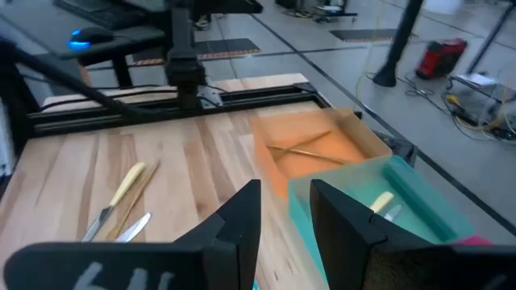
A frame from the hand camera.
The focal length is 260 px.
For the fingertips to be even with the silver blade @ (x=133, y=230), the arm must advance 26.0 cm.
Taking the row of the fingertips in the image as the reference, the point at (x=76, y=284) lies below it.
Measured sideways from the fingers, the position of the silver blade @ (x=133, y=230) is 22.4 cm left.
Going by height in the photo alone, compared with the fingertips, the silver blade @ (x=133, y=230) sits lower.
